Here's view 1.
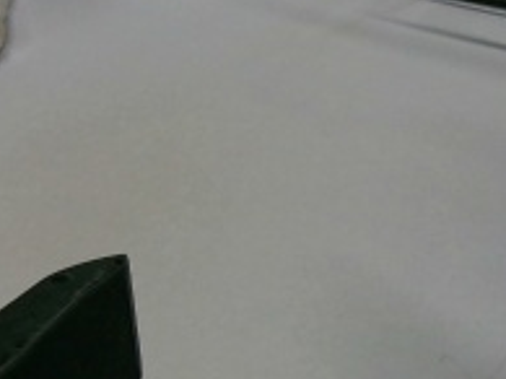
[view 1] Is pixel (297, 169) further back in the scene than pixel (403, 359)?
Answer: Yes.
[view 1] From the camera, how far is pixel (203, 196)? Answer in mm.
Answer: Around 222 millimeters.
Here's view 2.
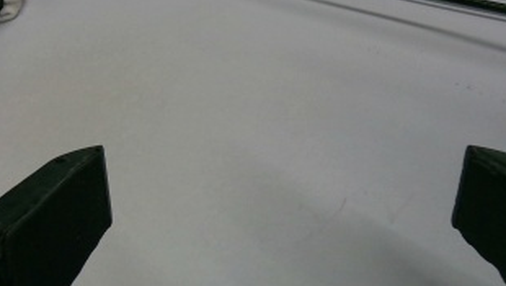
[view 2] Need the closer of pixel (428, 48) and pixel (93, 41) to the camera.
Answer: Pixel (428, 48).
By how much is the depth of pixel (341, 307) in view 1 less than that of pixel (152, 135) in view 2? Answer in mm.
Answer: 28 millimeters.
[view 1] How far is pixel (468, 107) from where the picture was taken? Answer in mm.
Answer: Around 201 millimeters.
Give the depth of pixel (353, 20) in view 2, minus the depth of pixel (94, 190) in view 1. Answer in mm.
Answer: -42 millimeters.
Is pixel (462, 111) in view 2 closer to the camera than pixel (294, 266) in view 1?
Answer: Yes.
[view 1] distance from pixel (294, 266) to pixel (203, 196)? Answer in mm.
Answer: Around 56 millimeters.
